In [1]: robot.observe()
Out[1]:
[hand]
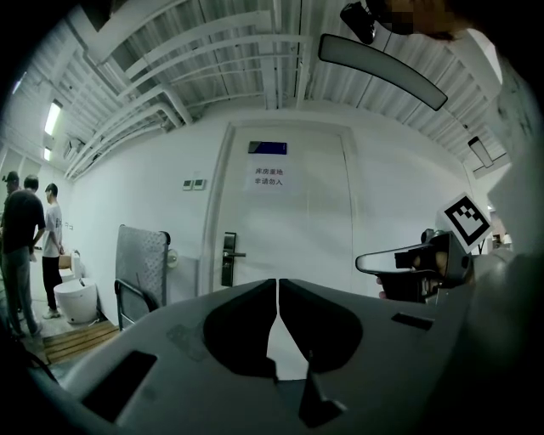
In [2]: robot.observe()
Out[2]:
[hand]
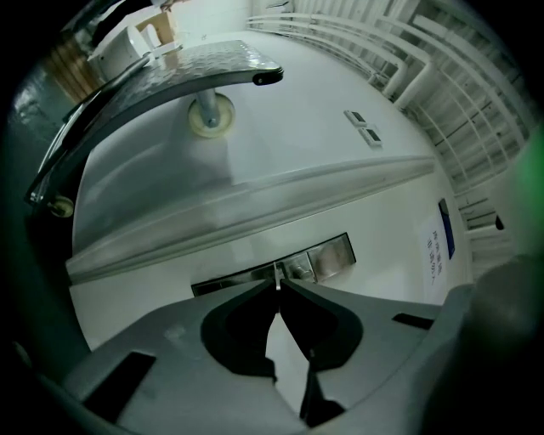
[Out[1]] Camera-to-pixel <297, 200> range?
The distance from the camera to pixel <297, 200> comes out to 80 cm.
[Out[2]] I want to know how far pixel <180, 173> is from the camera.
Along the camera's viewing axis, pixel <180, 173> is 28 cm out.
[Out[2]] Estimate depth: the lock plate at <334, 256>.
The distance between the lens and the lock plate at <334, 256> is 23 cm.
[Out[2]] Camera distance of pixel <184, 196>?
The distance between the lens and pixel <184, 196> is 26 cm.
